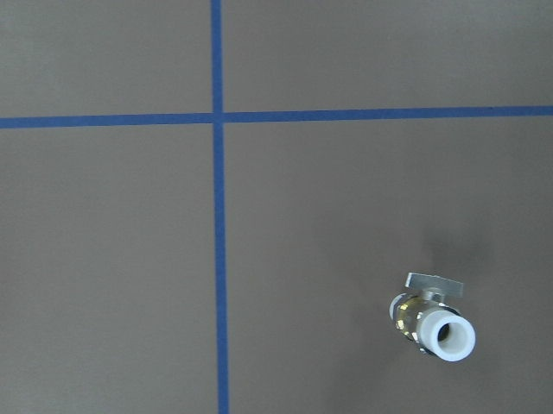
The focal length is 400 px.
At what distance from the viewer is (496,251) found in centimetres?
39.0

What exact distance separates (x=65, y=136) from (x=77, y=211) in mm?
72

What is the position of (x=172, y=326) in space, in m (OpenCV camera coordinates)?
(-0.097, 0.110, 0.375)

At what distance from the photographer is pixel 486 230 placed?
391 millimetres

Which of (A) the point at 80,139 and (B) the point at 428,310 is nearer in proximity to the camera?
(B) the point at 428,310

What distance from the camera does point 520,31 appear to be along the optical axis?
0.40 metres

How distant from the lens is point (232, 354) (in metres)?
0.38

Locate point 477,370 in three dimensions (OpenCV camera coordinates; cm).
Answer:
(19.4, 15.6, 38.5)

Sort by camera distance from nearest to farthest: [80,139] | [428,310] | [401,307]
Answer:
[428,310], [401,307], [80,139]

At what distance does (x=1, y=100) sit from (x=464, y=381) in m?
0.52

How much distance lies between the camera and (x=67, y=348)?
371 millimetres

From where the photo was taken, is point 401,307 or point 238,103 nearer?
point 401,307

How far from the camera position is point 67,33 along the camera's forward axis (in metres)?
0.38

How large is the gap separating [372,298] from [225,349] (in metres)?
0.15

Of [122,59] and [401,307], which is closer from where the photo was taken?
[401,307]

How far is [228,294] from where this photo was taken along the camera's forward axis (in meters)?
0.38

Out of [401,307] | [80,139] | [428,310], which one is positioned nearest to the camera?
[428,310]

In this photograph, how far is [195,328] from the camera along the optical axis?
376mm

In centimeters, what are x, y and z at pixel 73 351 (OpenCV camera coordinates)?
(-18.9, 13.3, 37.1)

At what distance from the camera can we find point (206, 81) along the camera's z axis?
1.262 ft

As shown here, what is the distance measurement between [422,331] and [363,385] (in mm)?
112

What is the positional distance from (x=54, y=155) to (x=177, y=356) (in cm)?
22.1

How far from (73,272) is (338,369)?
0.27 meters
